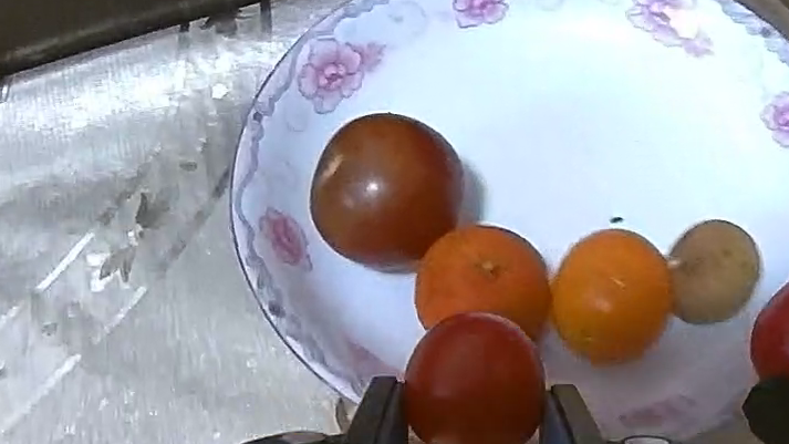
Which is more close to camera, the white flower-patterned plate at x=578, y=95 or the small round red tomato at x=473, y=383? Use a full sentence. Of the two, the white flower-patterned plate at x=578, y=95 and the small round red tomato at x=473, y=383, the one nearest the camera is the small round red tomato.
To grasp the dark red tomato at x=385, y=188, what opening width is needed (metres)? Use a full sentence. For the dark red tomato at x=385, y=188, the width is 0.041m.
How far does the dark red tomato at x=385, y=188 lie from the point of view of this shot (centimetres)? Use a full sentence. Measured from the camera, the dark red tomato at x=385, y=188 is 20.8cm away.
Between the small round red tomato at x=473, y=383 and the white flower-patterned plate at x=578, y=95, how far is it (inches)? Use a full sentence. The 3D distance between the white flower-patterned plate at x=578, y=95 and the small round red tomato at x=473, y=383 comes to 5.9in.
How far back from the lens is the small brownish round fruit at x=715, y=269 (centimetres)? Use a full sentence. Looking through the camera, the small brownish round fruit at x=715, y=269 is about 20.6cm away.
